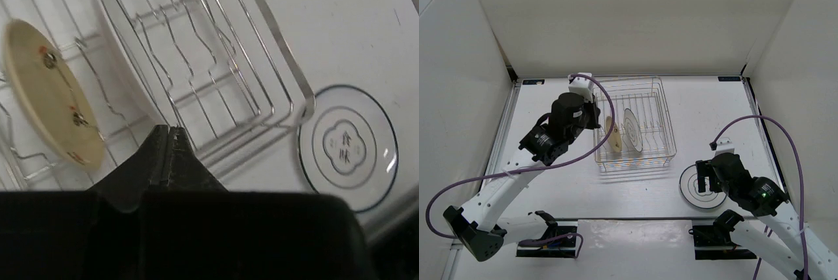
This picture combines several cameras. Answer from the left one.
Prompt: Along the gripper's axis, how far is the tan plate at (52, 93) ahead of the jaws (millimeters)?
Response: Approx. 119 mm.

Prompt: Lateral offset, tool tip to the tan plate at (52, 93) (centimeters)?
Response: Approximately 11.4 cm to the left.

